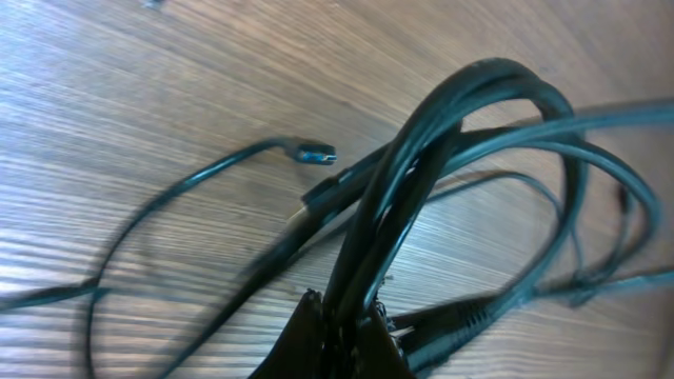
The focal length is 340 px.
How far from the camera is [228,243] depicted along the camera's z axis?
0.199 m

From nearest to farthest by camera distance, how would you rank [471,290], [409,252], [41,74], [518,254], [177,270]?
[41,74] < [177,270] < [409,252] < [471,290] < [518,254]

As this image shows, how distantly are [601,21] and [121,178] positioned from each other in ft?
1.456

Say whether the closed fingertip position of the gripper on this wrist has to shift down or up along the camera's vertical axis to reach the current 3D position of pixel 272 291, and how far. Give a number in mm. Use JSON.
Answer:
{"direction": "down", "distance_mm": 31}

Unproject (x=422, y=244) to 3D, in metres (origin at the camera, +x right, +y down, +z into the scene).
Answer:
(0.069, 0.044, 0.276)

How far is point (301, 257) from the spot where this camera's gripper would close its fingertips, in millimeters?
132

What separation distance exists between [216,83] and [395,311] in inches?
8.37

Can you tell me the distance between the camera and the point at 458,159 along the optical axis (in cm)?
9.1

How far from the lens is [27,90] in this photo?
0.144 metres

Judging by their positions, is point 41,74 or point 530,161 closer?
point 41,74

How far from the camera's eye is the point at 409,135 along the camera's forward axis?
0.083 m

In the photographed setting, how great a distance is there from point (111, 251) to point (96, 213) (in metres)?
0.021

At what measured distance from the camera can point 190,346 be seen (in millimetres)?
200

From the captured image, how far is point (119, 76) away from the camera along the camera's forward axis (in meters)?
0.159

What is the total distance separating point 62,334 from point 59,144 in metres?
0.093

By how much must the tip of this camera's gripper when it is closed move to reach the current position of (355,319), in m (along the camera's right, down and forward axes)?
(0.005, -0.004, -0.016)

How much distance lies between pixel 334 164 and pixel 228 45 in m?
0.093

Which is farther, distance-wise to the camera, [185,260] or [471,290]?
[471,290]

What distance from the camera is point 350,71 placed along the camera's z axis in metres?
0.216

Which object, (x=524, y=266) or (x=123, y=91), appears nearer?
(x=123, y=91)

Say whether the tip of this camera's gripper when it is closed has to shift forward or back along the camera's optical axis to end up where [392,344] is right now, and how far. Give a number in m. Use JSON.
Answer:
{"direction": "back", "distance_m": 0.029}

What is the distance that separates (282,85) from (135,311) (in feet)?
0.484

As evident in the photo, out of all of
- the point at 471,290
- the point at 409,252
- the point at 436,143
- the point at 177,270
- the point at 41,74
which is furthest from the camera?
the point at 471,290

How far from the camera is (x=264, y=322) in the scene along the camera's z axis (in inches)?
8.67

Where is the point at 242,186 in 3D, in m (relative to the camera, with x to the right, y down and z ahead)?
(-0.055, -0.002, 0.197)

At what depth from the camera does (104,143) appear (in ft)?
0.528

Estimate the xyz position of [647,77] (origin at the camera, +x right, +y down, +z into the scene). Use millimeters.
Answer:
(373, -136, 408)
